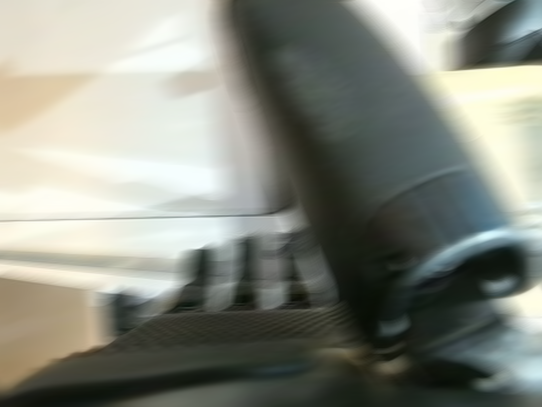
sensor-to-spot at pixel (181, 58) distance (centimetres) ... 29.7
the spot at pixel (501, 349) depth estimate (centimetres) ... 4.8
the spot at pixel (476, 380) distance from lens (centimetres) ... 4.8
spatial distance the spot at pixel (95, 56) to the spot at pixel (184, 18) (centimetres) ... 13.1
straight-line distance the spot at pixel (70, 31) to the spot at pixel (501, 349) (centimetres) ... 45.9
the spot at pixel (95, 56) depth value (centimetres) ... 36.1
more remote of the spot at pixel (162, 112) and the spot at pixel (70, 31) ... spot at pixel (70, 31)
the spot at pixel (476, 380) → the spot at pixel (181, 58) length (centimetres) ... 30.5
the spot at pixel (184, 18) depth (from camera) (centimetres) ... 28.8
